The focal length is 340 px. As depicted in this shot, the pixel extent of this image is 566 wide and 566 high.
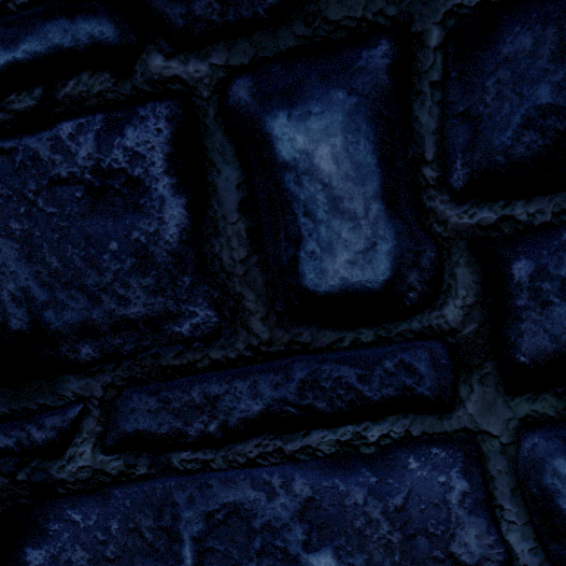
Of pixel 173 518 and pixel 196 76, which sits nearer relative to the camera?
pixel 196 76

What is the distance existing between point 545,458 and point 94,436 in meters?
0.99

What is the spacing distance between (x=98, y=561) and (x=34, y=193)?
2.81 ft

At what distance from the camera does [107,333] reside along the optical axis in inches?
29.2

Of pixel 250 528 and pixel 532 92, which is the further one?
pixel 250 528

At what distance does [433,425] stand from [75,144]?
979 millimetres

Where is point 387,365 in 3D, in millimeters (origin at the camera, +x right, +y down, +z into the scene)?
(223, 176, 763)

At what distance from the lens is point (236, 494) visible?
78cm

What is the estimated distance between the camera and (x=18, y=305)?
28.7 inches

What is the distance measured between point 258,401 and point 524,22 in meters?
0.94

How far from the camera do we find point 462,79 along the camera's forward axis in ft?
2.33

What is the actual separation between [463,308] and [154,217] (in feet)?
2.24

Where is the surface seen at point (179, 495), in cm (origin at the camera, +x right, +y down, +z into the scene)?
(-24, 48, 78)

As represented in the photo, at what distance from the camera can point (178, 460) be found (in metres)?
0.77

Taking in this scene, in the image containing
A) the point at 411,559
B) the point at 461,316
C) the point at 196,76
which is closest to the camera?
the point at 196,76

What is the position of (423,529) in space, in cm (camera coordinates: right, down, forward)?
(31, 55, 80)

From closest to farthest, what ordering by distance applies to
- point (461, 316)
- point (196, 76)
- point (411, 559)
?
point (196, 76), point (461, 316), point (411, 559)

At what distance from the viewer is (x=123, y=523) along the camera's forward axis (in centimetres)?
78

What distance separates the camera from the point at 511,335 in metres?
0.76

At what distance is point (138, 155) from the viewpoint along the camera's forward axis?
71 cm

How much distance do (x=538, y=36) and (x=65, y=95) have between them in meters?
0.97

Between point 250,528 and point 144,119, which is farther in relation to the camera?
point 250,528

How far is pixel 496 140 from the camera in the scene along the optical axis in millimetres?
724
